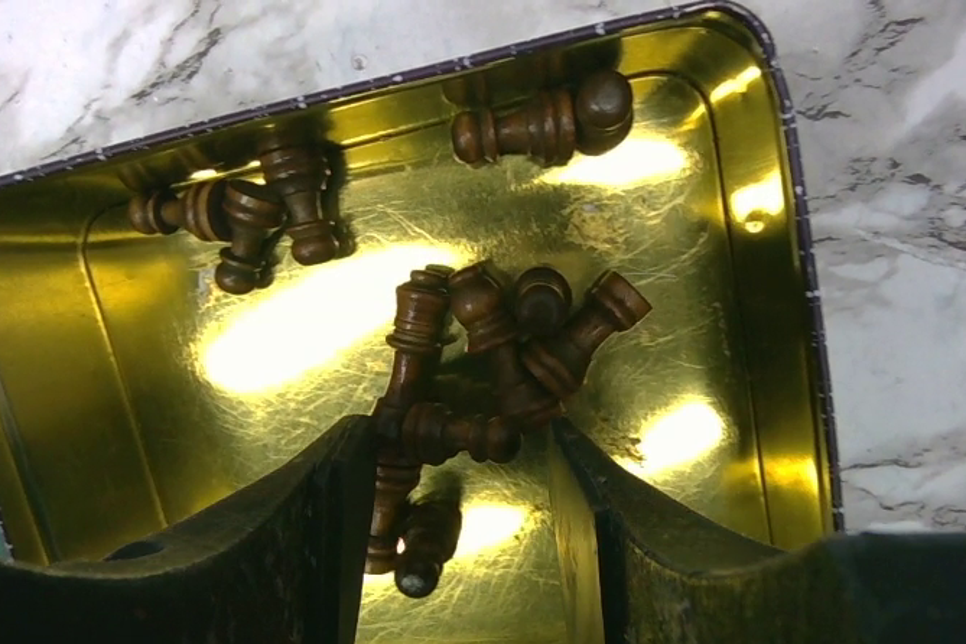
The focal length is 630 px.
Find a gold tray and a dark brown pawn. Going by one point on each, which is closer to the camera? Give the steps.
Gold tray: at (152, 386), depth ≈ 17.9 cm
Dark brown pawn: at (556, 357), depth ≈ 14.7 cm
Compare the depths: 14.7 < 17.9
Closer: dark brown pawn
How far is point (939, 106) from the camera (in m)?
0.146
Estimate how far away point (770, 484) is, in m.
0.156
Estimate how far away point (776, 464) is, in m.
0.149
